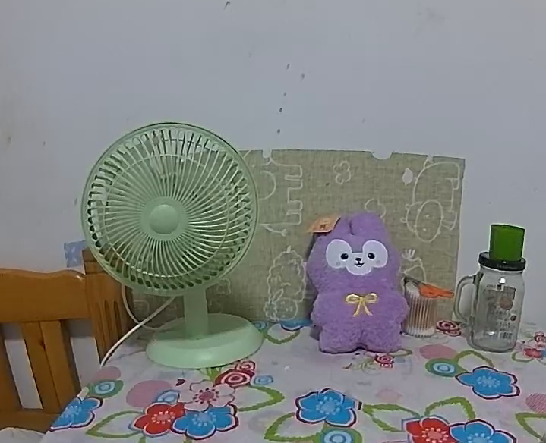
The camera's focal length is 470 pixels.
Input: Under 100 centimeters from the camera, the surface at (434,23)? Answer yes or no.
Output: yes
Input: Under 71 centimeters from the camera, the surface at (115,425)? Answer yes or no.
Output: yes
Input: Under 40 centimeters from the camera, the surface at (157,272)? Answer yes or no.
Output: no
